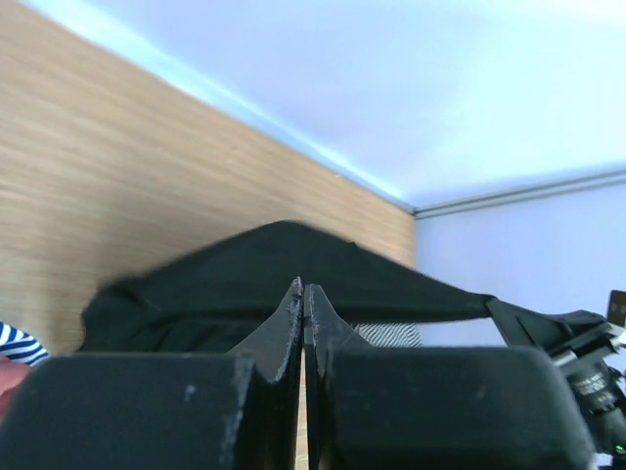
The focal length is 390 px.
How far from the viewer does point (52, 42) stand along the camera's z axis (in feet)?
1.46

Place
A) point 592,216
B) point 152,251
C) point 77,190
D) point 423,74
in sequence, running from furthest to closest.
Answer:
point 592,216
point 423,74
point 152,251
point 77,190

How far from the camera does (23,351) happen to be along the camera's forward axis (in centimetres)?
31.2

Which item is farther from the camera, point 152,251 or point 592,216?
point 592,216

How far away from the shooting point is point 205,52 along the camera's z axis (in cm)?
52.2

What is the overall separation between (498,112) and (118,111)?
57.2cm

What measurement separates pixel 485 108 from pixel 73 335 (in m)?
0.66

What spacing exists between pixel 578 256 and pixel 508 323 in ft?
1.63

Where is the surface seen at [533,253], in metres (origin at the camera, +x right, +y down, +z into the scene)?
(0.502, 0.036, 0.871)

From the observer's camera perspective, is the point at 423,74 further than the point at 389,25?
Yes

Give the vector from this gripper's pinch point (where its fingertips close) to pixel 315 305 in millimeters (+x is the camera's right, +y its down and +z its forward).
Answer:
(4, 2, -38)

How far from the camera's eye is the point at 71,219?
432 mm

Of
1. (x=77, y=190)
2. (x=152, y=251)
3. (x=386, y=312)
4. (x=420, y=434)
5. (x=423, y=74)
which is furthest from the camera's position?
(x=423, y=74)

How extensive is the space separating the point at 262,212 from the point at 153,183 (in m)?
0.19

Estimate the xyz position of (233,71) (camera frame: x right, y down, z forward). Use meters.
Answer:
(-0.118, -0.241, 0.559)

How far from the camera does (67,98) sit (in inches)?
17.56

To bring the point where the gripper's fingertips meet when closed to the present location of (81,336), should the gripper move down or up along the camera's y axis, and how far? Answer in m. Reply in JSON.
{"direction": "down", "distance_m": 0.092}

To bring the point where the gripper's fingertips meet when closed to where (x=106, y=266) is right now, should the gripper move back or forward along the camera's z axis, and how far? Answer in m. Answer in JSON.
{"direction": "forward", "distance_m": 0.303}

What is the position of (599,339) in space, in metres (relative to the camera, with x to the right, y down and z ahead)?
(0.316, 0.113, 0.420)

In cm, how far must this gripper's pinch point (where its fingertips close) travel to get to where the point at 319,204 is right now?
61.8

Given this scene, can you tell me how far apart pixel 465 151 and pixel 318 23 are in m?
0.42

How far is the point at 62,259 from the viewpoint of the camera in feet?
1.38

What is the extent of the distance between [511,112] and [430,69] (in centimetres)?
18.5

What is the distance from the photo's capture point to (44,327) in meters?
0.40

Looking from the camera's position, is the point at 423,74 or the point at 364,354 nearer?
the point at 364,354

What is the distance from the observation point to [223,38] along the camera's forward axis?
497 millimetres

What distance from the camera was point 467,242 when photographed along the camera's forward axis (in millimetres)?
983
